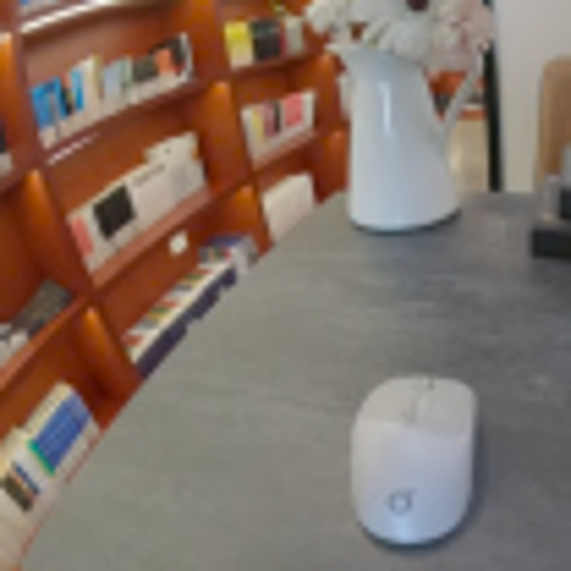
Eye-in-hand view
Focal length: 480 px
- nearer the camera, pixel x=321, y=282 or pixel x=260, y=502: Pixel x=260, y=502.
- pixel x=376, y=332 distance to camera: 0.360 m.
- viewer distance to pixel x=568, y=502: 0.191 m.
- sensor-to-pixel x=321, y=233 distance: 0.551 m.
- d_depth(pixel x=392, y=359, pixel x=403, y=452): 0.116 m.
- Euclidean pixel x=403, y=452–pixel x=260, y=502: 0.093 m.
